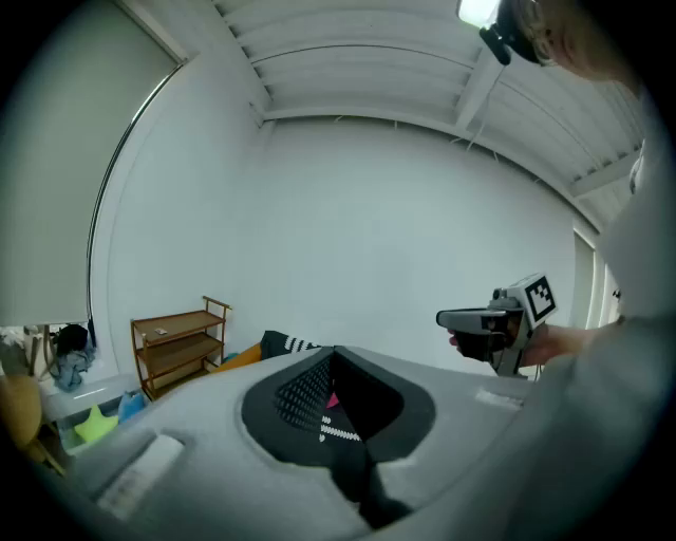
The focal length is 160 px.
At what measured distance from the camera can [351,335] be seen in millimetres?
1174

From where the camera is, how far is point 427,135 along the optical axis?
1.24m

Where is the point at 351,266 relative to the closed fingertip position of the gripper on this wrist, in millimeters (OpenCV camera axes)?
(97, -74, 1114)

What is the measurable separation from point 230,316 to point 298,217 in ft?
3.65

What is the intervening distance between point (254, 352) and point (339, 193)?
1.45 m

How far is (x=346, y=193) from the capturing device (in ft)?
4.20

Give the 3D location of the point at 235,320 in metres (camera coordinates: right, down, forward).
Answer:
(-0.951, 0.477, 1.298)

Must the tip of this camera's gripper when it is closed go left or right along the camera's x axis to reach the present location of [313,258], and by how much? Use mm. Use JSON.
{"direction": "left", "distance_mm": 203}

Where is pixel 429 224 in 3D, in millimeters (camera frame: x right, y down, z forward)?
(752, -369, 1178)

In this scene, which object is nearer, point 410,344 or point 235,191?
point 410,344

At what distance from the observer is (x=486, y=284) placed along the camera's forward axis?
1066mm

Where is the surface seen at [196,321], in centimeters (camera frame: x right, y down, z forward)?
(-105.6, 39.4, 93.9)

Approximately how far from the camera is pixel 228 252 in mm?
1354

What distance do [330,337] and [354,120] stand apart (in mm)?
2156

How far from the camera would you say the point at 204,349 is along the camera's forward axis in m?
0.97

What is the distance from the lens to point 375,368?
0.07 metres

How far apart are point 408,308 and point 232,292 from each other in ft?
5.00

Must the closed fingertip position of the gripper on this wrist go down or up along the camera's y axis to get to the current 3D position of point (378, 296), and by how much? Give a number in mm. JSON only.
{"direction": "down", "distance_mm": 151}

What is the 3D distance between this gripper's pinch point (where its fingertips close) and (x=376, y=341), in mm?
1189

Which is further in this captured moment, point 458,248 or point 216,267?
point 216,267

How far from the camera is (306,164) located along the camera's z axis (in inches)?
53.08

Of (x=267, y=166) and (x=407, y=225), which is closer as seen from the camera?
(x=407, y=225)

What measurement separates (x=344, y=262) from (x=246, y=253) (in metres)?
0.90

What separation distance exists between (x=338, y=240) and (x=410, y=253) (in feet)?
1.89

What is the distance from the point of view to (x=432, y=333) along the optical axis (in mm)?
1096
